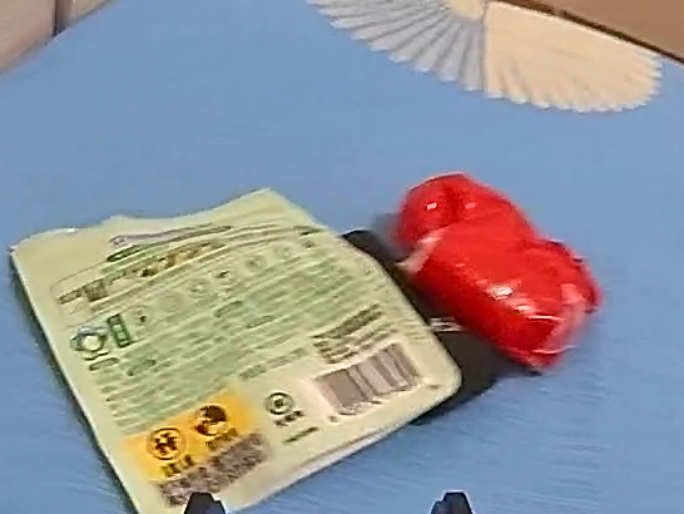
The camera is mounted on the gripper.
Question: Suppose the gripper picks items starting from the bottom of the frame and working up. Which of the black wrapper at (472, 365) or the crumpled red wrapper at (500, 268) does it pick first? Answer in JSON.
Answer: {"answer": "the black wrapper"}

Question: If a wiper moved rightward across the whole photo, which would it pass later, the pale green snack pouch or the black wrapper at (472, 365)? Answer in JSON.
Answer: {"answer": "the black wrapper"}

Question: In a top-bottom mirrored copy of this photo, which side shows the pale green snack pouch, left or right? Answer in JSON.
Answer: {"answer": "left"}

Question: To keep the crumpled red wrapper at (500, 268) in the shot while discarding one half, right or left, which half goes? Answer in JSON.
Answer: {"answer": "left"}

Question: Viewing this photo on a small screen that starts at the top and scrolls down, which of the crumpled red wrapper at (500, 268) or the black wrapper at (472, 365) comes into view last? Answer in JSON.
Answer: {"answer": "the black wrapper"}

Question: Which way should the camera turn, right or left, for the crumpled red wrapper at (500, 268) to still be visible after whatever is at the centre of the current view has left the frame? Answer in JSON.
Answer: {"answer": "right"}

